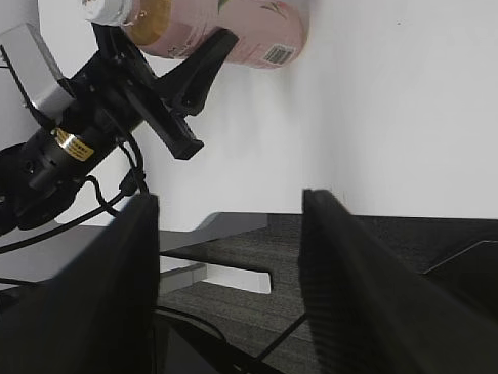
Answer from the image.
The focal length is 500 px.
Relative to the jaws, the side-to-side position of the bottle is 0.8cm left.
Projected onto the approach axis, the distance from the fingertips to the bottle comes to 27.1cm.
